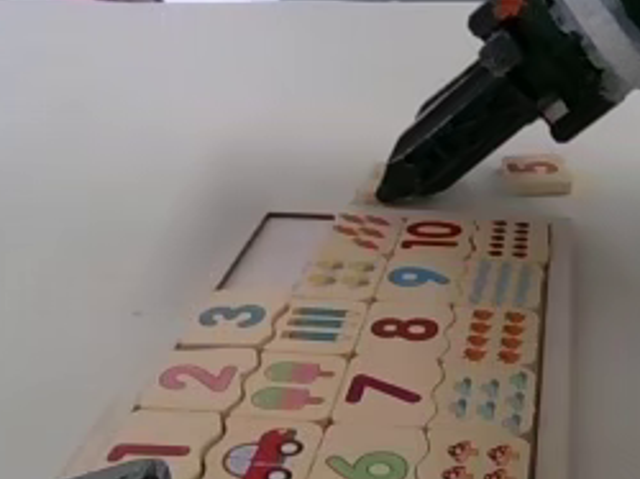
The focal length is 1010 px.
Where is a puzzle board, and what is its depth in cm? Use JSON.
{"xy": [367, 398], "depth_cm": 28.7}
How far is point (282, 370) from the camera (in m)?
0.302
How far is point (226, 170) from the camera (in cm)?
45.7
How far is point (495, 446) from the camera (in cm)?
26.8
